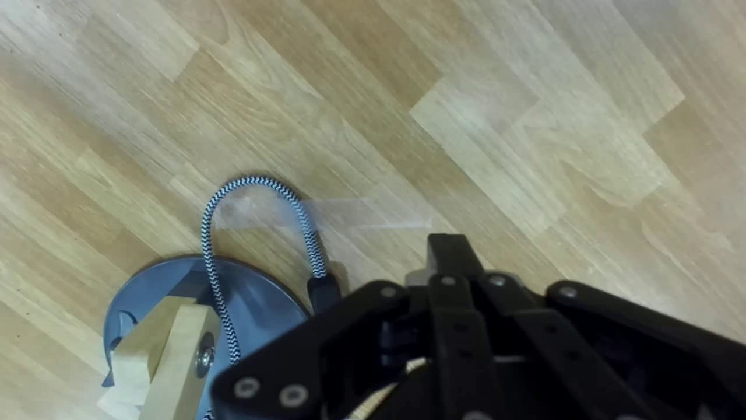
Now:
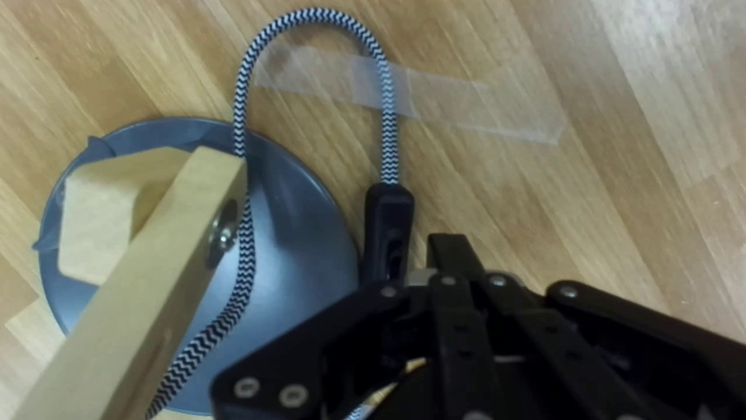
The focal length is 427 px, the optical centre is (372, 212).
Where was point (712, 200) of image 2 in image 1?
[555, 242]
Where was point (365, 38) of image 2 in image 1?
[278, 189]
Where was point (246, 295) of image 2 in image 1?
hidden
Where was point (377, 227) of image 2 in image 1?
[316, 309]
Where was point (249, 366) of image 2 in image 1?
on the gripper
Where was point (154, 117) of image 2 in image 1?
[157, 260]
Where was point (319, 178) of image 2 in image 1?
[274, 278]
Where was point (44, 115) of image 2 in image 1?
[88, 272]
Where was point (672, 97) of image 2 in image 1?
[504, 180]
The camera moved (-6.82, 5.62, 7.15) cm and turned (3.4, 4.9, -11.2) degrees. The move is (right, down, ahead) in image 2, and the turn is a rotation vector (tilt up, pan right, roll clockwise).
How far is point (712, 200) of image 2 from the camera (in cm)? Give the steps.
In image 1: (555, 242)
Lens distortion: small
With the camera's turn undone = (555, 242) rotated by (-3.4, -4.9, 11.2) degrees = (503, 297)
Disparity in x = 503 - 712 = -209 px
Pixels from centre = 503 - 372 = 131 px
Depth = (focal length * move right - pixels from centre * move ahead) / disparity = (427 * (-6.82) - 131 * 7.15) / (-209) = (-2912.14 - 936.65) / (-209) = -3848.79 / (-209) = 18.4 cm
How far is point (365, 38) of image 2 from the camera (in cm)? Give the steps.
In image 1: (278, 189)
Lens distortion: small
With the camera's turn undone = (278, 189) rotated by (-3.4, -4.9, 11.2) degrees = (243, 192)
Disparity in y = 192 - 38 = 154 px
Pixels from centre = 192 - 212 = -20 px
Depth = (focal length * move down - pixels from centre * move ahead) / disparity = (427 * 5.62 - (-20) * 7.15) / 154 = (2399.74 - (-143)) / 154 = 2542.74 / 154 = 16.5 cm
